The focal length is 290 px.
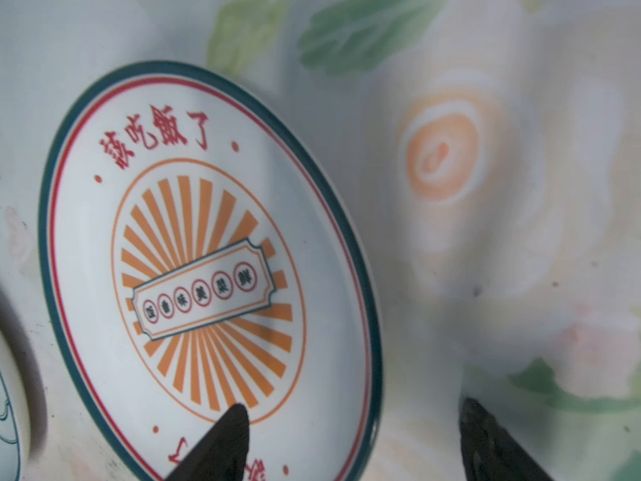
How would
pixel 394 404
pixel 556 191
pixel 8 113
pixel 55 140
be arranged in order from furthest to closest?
pixel 8 113 > pixel 55 140 > pixel 394 404 > pixel 556 191

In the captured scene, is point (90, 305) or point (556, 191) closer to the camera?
point (556, 191)

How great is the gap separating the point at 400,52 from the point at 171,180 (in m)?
0.101

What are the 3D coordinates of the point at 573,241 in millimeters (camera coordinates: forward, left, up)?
(70, -66, 0)

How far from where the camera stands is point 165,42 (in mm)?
121

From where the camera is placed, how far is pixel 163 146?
0.126 metres

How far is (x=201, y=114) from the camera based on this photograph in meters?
0.114

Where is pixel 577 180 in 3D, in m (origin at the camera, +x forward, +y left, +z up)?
(0.068, -0.065, 0.014)

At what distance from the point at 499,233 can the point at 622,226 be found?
27 millimetres

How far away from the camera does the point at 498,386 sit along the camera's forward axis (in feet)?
0.269

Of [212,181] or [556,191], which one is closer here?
[556,191]

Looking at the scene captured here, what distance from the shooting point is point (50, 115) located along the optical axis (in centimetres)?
17.1

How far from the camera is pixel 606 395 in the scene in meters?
0.070

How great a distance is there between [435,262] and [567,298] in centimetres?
3.5

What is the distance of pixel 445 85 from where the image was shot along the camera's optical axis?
0.257 feet

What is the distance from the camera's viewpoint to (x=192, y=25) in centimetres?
11.3

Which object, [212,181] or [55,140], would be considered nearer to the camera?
[212,181]

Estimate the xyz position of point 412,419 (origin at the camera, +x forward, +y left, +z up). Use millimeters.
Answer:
(96, -32, -58)

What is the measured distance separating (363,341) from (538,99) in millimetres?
81

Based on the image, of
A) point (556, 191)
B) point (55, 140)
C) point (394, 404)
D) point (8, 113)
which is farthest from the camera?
point (8, 113)

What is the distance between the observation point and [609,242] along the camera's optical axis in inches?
2.61

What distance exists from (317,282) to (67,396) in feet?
0.767

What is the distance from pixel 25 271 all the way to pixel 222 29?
0.216 metres
